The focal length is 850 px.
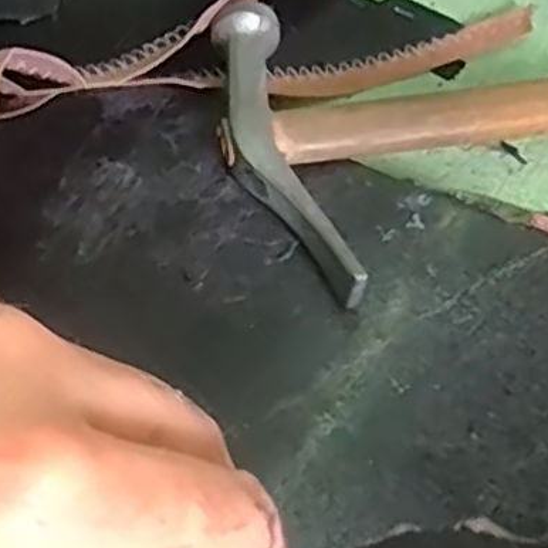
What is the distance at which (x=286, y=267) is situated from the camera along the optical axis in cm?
33.1

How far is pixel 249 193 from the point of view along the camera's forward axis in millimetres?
340

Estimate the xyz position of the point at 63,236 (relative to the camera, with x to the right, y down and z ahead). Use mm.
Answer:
(-84, -15, 342)

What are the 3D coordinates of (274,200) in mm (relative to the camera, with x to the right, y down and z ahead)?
(0, -28, 330)

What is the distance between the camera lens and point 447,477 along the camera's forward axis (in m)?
0.289

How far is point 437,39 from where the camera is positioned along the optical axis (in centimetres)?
41.4

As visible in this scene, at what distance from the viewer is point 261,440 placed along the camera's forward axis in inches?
11.67

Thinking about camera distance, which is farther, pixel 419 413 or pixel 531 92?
pixel 531 92

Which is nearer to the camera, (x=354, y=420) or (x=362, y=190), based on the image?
(x=354, y=420)

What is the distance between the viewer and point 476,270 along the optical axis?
1.075 ft

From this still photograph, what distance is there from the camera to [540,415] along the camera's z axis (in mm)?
297

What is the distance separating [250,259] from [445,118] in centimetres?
10.2

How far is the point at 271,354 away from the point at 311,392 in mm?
21

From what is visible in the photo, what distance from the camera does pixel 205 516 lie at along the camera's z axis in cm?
13.0

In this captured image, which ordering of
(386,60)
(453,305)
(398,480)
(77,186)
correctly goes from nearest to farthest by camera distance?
(398,480) → (453,305) → (77,186) → (386,60)

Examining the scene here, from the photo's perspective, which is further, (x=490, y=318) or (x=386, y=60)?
(x=386, y=60)

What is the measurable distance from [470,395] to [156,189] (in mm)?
150

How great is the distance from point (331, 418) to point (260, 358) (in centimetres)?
3.4

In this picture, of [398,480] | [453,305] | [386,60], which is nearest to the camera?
[398,480]

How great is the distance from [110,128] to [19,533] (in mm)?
280

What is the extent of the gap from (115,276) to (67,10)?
0.423 feet

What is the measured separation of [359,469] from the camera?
292 mm

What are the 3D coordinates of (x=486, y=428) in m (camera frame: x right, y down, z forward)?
(0.074, 0.054, 0.297)
